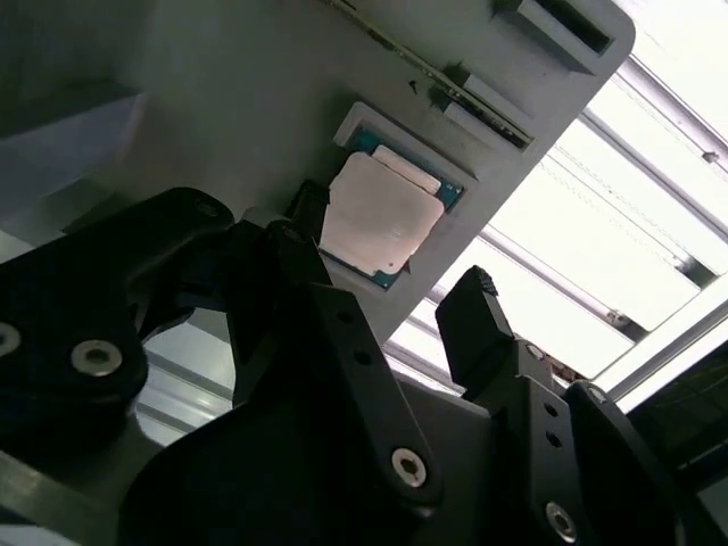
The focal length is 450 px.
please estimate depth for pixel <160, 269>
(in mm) 89 mm
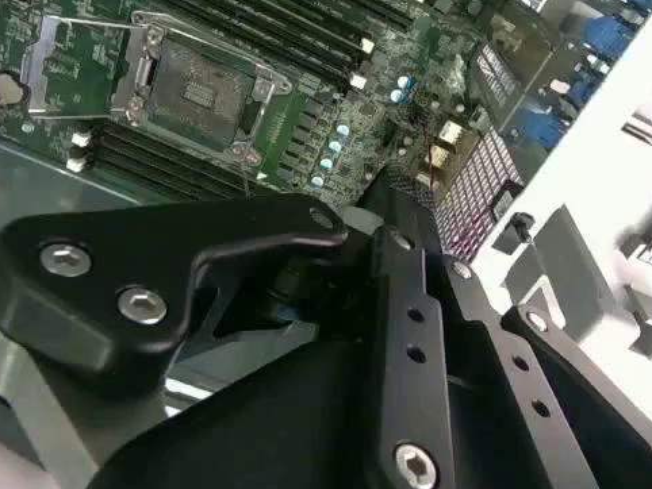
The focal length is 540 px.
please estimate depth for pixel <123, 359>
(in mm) 69 mm
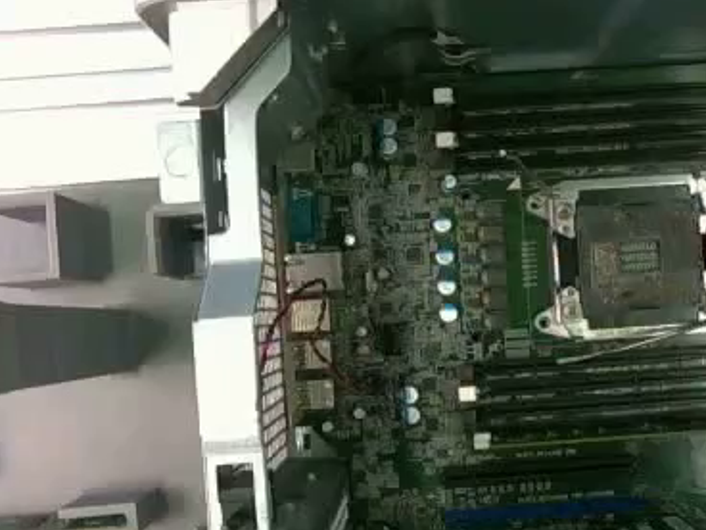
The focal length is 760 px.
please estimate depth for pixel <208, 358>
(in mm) 211 mm
